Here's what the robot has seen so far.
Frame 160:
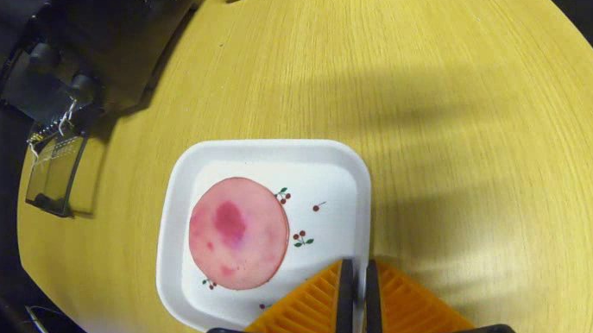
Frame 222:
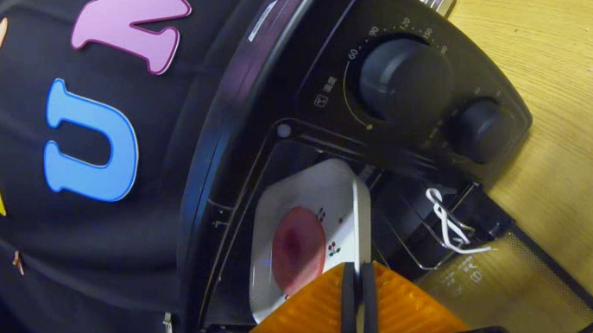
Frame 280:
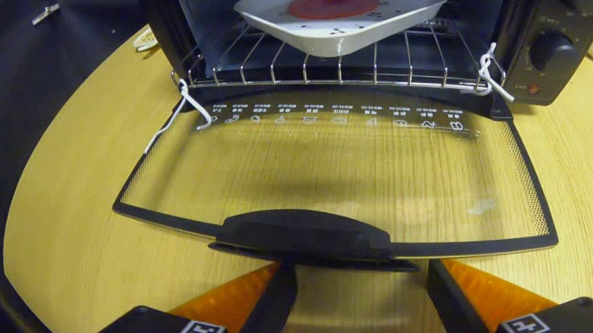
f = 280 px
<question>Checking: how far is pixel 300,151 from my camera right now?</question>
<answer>Relative to the camera, pixel 300,151 sits at a depth of 20.5 cm.</answer>
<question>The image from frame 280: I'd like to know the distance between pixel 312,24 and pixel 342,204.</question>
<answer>The actual distance between pixel 312,24 and pixel 342,204 is close to 14.0 cm.</answer>
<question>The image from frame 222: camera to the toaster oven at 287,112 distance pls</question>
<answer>The toaster oven at 287,112 appears at a camera distance of 10.2 cm.</answer>
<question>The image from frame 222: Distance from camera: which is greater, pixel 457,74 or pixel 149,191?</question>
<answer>Of pixel 457,74 and pixel 149,191, the more remote from the camera is pixel 149,191.</answer>
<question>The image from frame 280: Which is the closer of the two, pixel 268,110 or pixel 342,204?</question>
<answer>Between pixel 342,204 and pixel 268,110, the nearer to the camera turns out to be pixel 342,204.</answer>
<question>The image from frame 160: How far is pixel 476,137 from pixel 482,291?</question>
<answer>Between pixel 476,137 and pixel 482,291, the distance is 11.5 cm.</answer>
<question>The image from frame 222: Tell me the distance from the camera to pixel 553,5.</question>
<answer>The picture puts pixel 553,5 at a depth of 13.3 cm.</answer>
